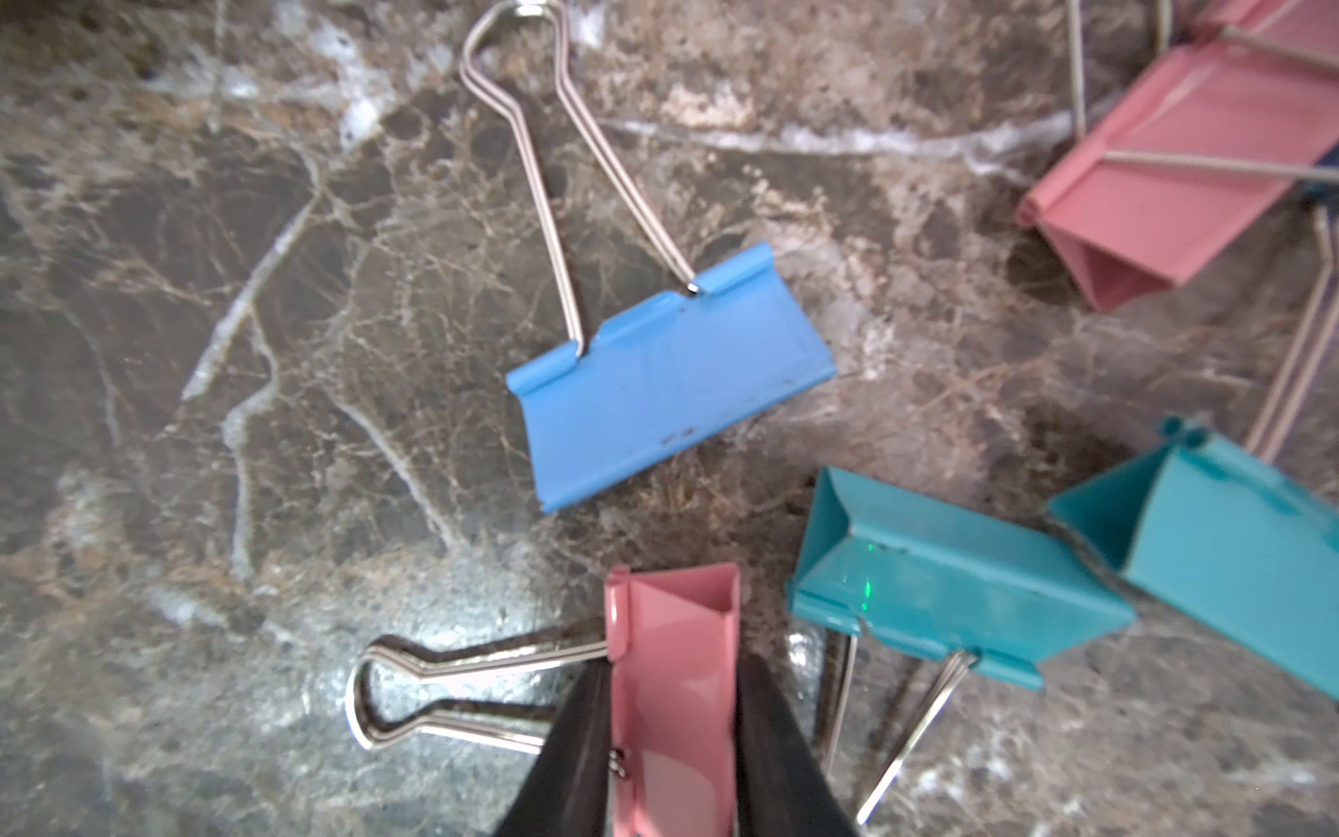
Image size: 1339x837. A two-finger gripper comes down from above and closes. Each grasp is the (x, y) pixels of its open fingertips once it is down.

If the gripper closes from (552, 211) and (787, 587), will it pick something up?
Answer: No

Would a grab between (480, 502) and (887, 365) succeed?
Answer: Yes

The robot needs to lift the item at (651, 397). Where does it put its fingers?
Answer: [[467, 490], [848, 227]]

